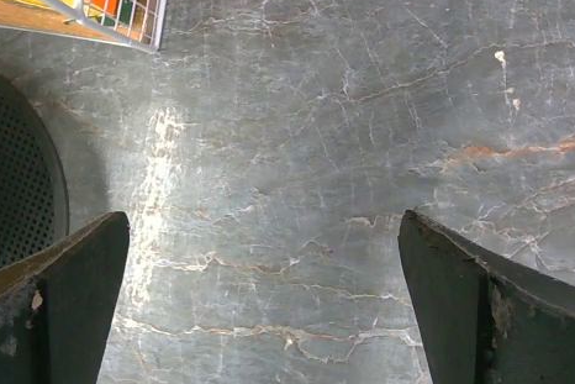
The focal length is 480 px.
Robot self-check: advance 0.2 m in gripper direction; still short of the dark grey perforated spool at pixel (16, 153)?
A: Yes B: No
B
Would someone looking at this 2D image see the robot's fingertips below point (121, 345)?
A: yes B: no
B
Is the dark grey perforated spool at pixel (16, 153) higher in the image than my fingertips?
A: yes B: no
A
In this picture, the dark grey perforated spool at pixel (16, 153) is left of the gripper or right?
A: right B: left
B
